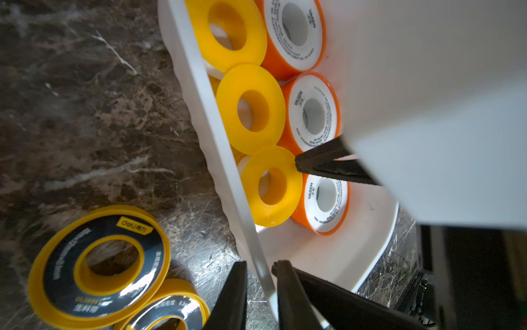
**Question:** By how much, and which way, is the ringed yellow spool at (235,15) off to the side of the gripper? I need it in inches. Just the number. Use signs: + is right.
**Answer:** -0.7

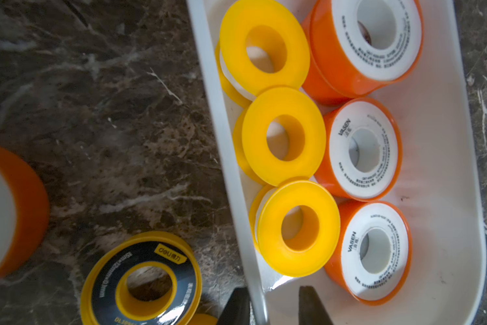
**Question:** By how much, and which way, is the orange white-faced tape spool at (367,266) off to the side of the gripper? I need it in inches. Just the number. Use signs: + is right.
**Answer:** +2.8

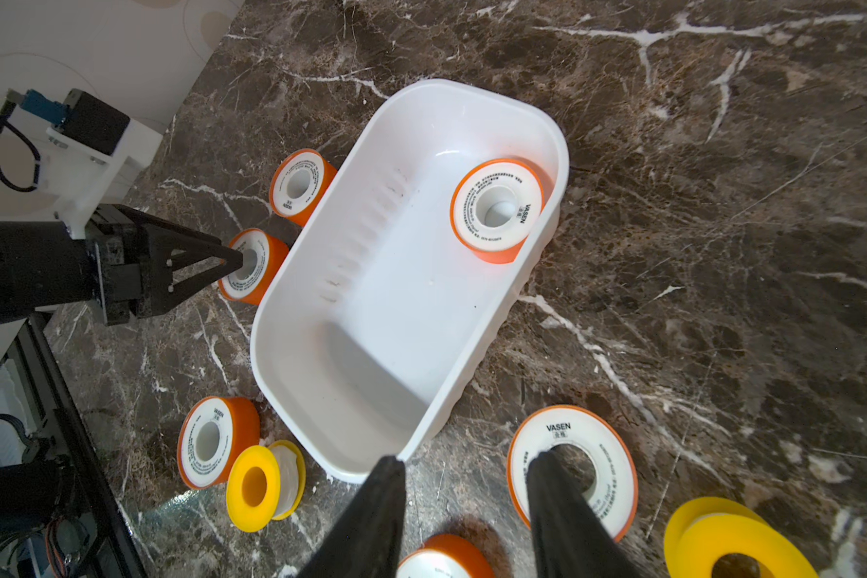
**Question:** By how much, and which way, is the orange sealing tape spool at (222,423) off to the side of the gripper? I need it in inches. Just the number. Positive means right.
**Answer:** -8.6

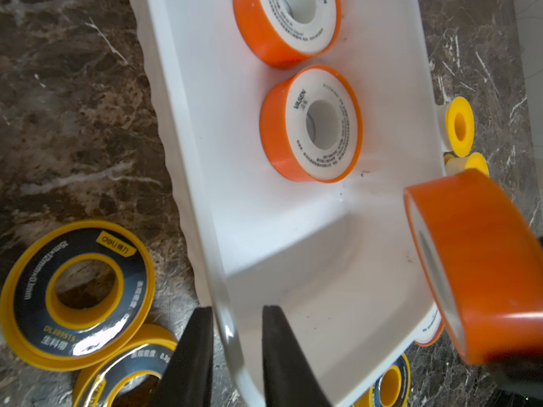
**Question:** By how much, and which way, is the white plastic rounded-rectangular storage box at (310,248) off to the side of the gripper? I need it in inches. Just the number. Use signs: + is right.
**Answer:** +2.1

